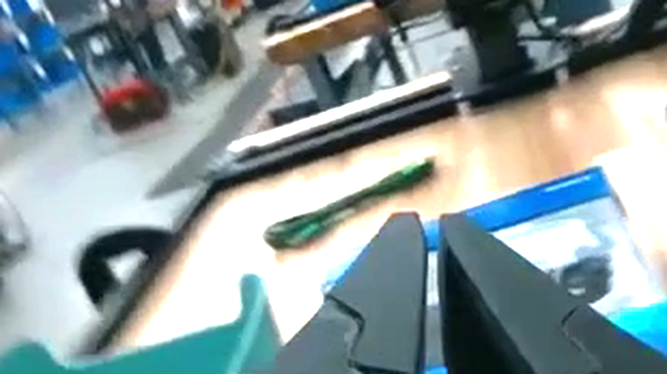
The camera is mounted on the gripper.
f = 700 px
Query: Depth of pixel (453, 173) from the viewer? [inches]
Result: ~24.3 in
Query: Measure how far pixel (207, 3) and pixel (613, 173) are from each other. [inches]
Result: ~202.4 in
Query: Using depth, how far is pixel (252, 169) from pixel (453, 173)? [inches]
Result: ~11.3 in
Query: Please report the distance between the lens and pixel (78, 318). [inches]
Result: ~114.7 in
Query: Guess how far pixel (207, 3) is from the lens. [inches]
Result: ~208.9 in
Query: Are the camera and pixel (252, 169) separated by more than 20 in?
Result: yes
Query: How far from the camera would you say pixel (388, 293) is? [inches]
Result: ~3.1 in
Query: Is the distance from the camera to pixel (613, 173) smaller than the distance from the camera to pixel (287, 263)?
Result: yes
